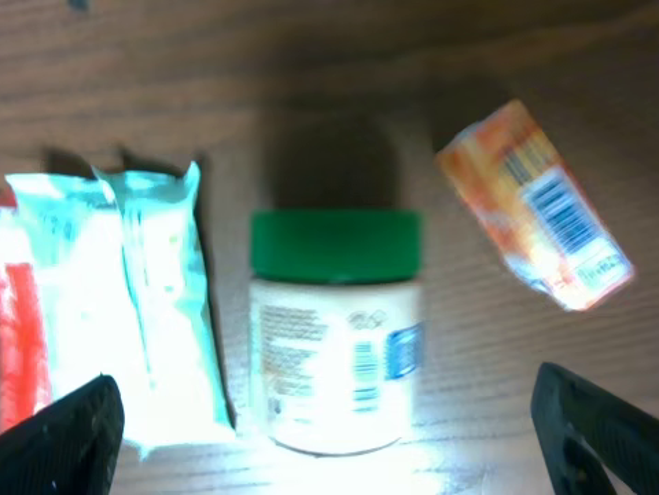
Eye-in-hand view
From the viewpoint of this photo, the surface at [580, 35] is 19.9 cm away.
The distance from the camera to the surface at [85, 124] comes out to 20.5 cm.
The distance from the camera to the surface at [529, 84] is 20.1 cm.
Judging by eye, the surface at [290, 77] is 20.2 cm from the camera.
